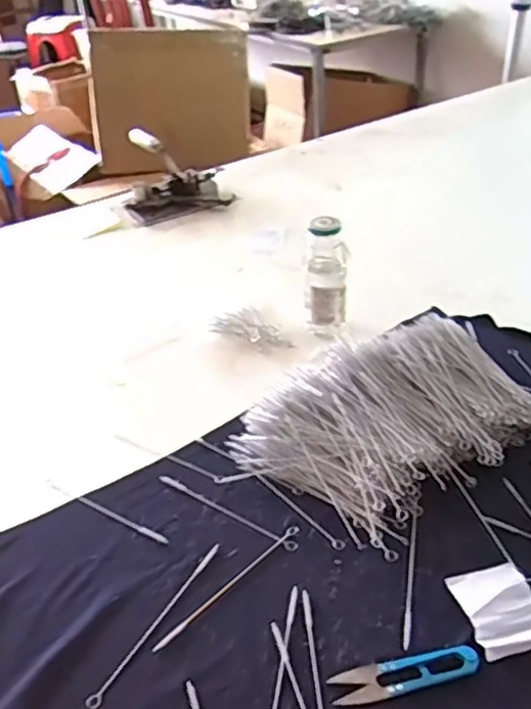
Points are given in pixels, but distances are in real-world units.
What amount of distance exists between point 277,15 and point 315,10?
0.876 feet

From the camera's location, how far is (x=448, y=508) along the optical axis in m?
0.628

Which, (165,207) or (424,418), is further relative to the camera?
(165,207)

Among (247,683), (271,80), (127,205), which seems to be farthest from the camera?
(271,80)

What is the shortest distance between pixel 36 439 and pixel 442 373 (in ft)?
1.525

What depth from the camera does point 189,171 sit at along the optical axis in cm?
123.3

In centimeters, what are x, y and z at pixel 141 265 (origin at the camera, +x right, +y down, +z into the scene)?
(-21.3, -15.3, 112.8)

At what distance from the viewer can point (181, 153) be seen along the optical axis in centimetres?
206.6

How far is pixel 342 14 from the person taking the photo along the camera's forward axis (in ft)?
7.511

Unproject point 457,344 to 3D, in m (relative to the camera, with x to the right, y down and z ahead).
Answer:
(0.228, -0.012, 0.770)

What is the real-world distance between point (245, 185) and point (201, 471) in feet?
2.364

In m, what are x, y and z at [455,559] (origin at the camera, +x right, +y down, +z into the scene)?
(0.175, 0.188, 0.603)

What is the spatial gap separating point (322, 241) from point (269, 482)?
319mm

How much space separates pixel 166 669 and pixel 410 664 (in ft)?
0.650

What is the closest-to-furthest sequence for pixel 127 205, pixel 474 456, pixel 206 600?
pixel 206 600 → pixel 474 456 → pixel 127 205

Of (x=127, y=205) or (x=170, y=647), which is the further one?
(x=127, y=205)

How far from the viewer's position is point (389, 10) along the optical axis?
2.222m

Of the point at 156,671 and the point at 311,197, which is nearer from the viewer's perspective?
the point at 156,671

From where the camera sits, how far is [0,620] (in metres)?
0.584

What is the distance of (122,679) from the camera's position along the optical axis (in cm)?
53.6

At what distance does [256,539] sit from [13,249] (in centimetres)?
73.0

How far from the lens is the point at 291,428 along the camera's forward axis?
710 mm

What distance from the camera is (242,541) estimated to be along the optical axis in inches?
24.99
